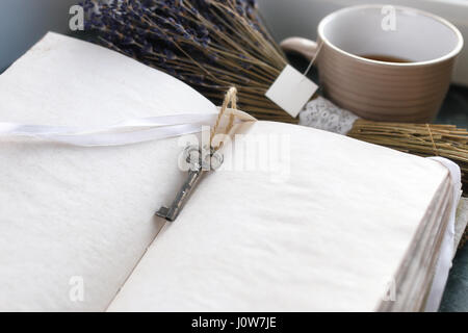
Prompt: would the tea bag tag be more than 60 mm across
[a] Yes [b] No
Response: [b]

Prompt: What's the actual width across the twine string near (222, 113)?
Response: 9 mm

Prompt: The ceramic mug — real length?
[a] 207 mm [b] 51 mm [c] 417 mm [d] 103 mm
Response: [d]

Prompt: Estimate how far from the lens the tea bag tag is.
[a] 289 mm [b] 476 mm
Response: [b]

